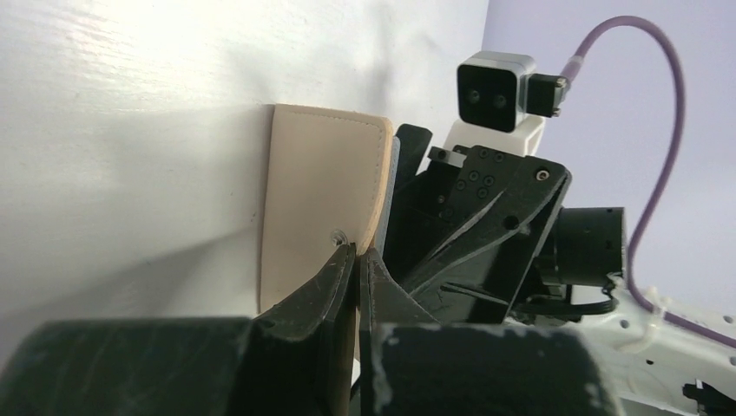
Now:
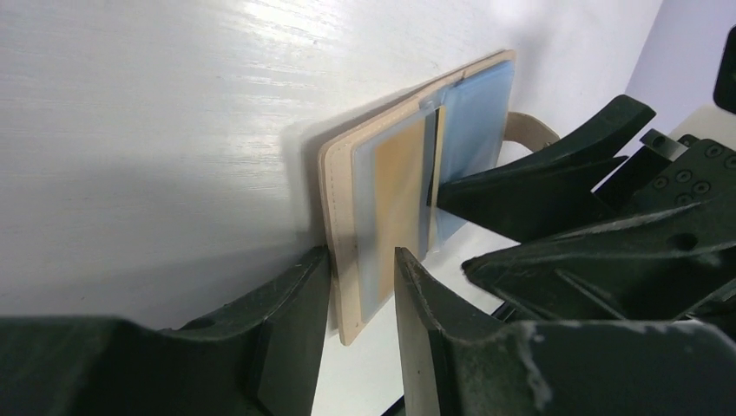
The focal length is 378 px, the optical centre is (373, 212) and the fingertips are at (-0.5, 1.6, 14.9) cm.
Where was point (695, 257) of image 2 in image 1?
[520, 231]
